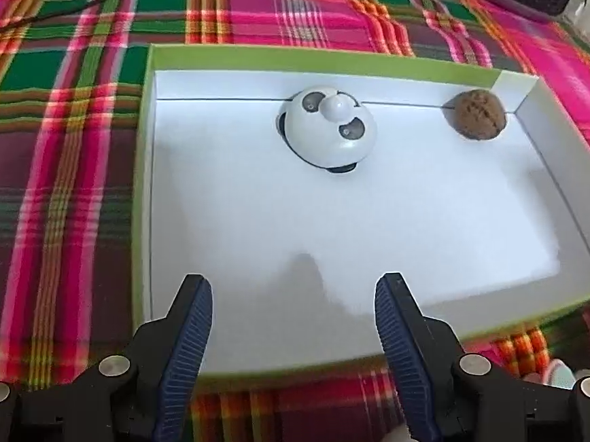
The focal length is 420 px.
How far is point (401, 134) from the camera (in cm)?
22.5
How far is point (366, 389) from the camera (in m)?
0.140
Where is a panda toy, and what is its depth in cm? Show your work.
Location: (326, 130)
Edge pixels: (291, 97), (364, 159)
Apparent size = √((364 − 291)² + (159 − 97)²) = 96 px
True size ≈ 4.6 cm
Depth = focal length × true size ÷ apparent size = 420 × 4.6 ÷ 96 = 20.1 cm
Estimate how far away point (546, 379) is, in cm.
13.2
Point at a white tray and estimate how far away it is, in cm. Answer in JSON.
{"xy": [157, 191], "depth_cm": 17.3}
